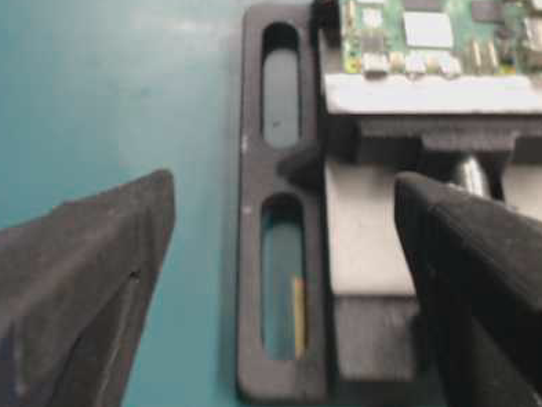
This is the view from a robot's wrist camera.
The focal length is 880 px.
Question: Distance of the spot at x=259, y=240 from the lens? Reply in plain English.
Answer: Roughly 13.4 inches from the viewpoint.

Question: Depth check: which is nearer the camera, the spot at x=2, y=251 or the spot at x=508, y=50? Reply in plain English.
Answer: Looks like the spot at x=2, y=251.

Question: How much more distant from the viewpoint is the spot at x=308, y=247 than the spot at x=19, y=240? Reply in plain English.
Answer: 9.2 inches, approximately.

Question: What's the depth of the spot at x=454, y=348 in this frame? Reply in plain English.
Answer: About 5.3 inches.

